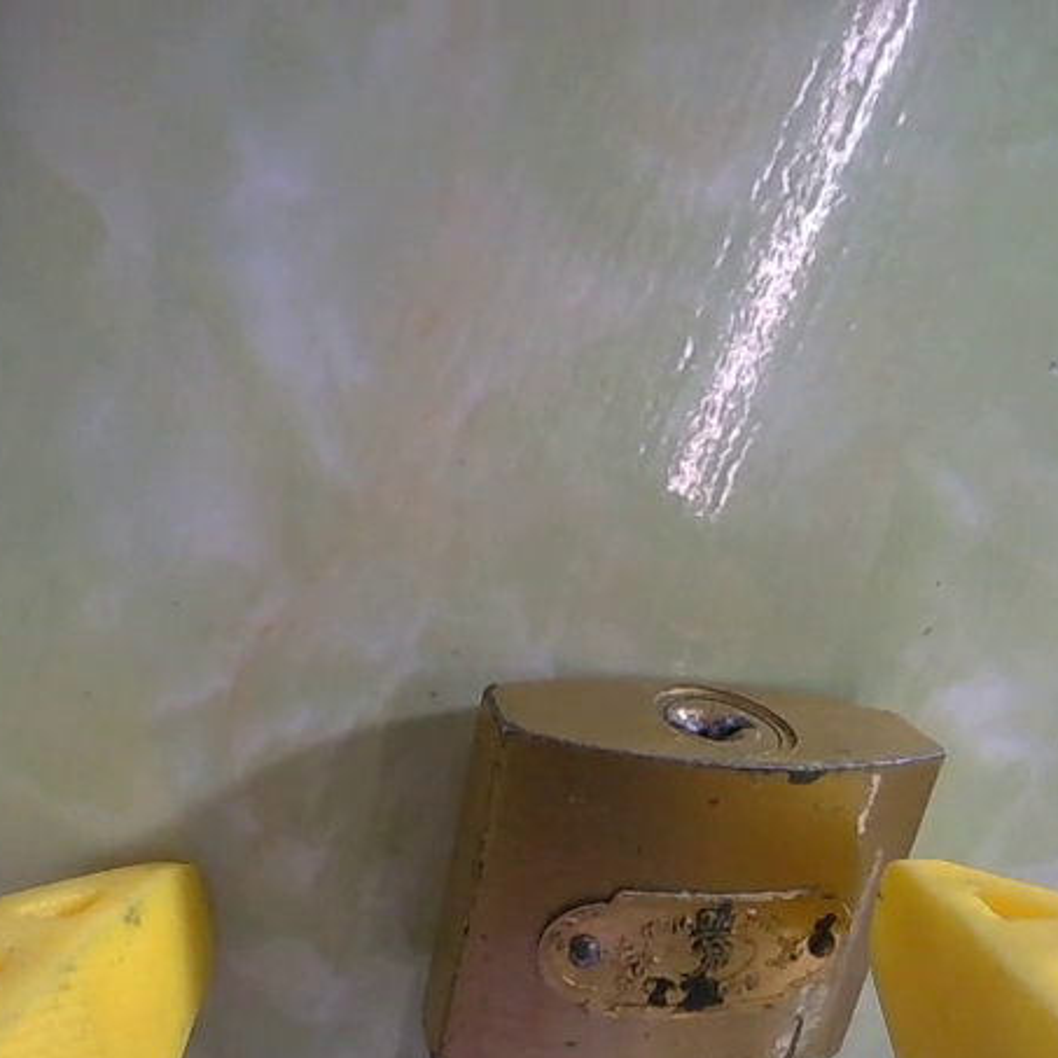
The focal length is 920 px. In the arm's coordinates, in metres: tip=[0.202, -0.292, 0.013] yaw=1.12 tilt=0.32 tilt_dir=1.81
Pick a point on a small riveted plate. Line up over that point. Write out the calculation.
Small riveted plate: at (643, 951)
Spot straight below the gripper: (536, 846)
Error right in the image ≈ 0.008 m
Error up in the image ≈ -0.004 m
Image right, in the arm's axes = (cos(yaw), sin(yaw)) = (cos(1.12), sin(1.12)) = (0.436, 0.900)
Image up, in the arm's axes = (-sin(yaw), cos(yaw)) = (-0.900, 0.436)
Move = error right × image right + error up × image up = 0.008 × (0.436, 0.900) + (-0.004) × (-0.900, 0.436) = (0.007, 0.005) m
Goal = tip + move = (0.202, -0.292) + (0.007, 0.005) = (0.209, -0.287) m
Length of the move = √(0.007² + 0.005²) = 0.009 m
Already lined up (within 0.02 m)? 0.009 < 0.02, so yes
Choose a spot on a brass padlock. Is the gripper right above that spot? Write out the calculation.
Brass padlock: at (673, 851)
Spot straight below the gripper: (536, 846)
Error right in the image ≈ 0.010 m
Error up in the image ≈ 0.006 m
Image right, in the arm's axes = (cos(yaw), sin(yaw)) = (cos(1.12), sin(1.12)) = (0.436, 0.900)
Image up, in the arm's axes = (-sin(yaw), cos(yaw)) = (-0.900, 0.436)
Move = error right × image right + error up × image up = 0.010 × (0.436, 0.900) + 0.006 × (-0.900, 0.436) = (-0.001, 0.012) m
Goal = tip + move = (0.202, -0.292) + (-0.001, 0.012) = (0.201, -0.280) m
Length of the move = √((-0.001)² + 0.012²) = 0.012 m
Lined up (within 0.02 m)? 0.012 < 0.02, so yes
